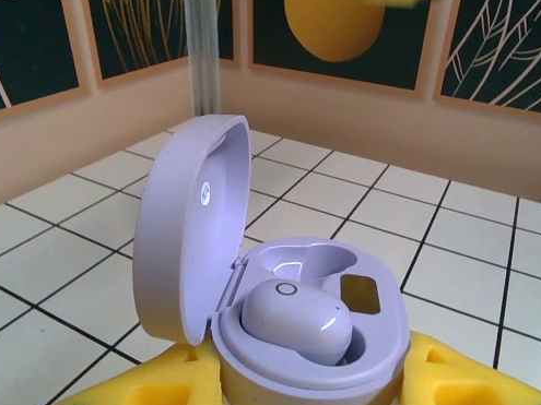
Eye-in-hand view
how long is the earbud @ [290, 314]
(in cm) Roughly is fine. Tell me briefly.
The object referred to as the earbud @ [290, 314] is roughly 2 centimetres long.
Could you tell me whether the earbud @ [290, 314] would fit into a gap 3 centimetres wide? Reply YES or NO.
YES
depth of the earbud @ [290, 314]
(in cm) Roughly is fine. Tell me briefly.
From the lens, the earbud @ [290, 314] is about 8 centimetres away.
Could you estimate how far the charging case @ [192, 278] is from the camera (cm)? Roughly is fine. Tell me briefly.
The charging case @ [192, 278] appears at a camera distance of 9 centimetres.
